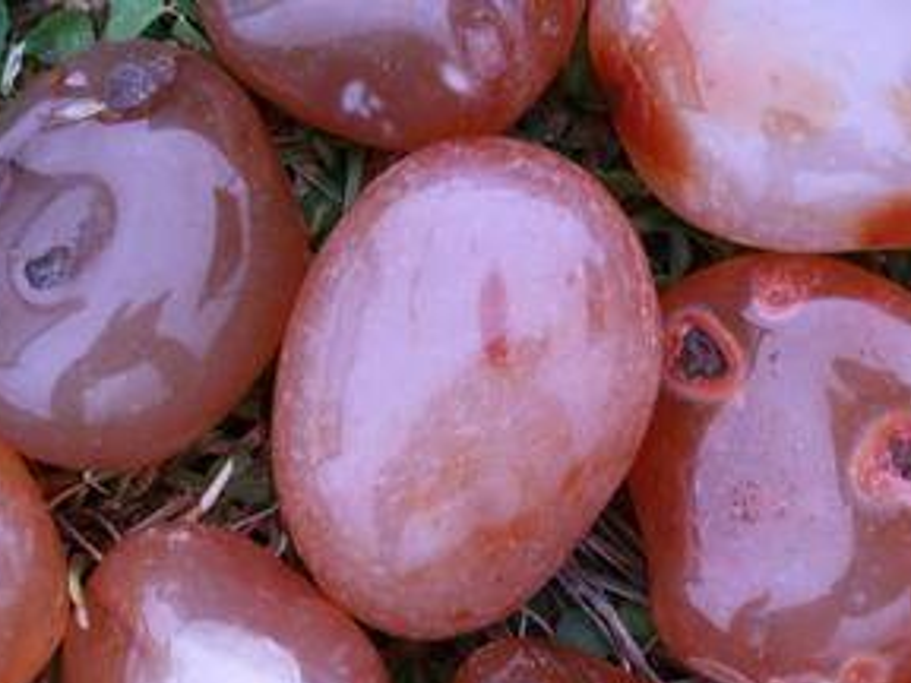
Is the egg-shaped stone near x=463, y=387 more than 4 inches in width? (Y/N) N
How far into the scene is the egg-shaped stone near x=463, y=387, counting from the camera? Estimated at 469 millimetres.
